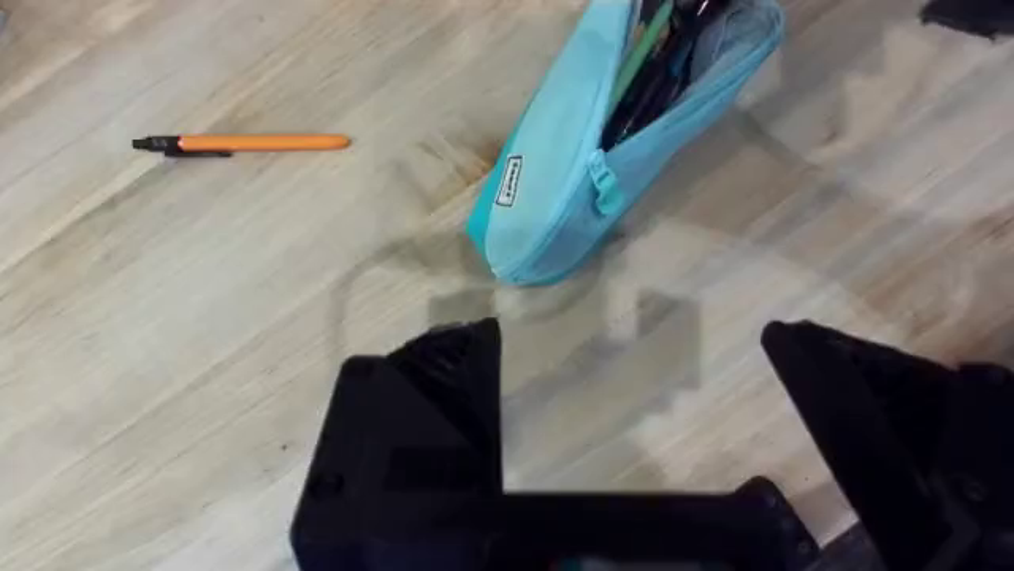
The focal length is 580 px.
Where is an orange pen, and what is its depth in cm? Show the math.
Pixel: (246, 143)
Opposite edges: (133, 147), (349, 144)
Size in pixels = √((349 − 133)² + (147 − 144)²) = 216 px
Real size ≈ 14.7 cm
Depth = focal length × real size ÷ size in pixels = 580 × 14.7 ÷ 216 = 39.5 cm
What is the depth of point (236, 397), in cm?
40.4
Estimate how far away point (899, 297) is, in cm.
41.6
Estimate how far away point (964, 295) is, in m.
0.417
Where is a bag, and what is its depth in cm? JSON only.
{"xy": [555, 206], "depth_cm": 32.0}
